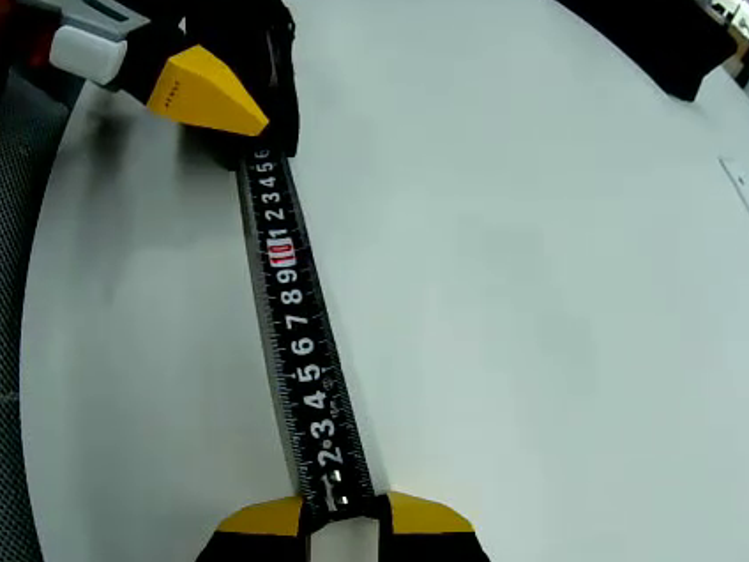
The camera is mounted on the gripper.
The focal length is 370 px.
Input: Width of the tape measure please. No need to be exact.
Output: 26 millimeters
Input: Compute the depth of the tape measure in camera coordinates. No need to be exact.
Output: 130 millimeters
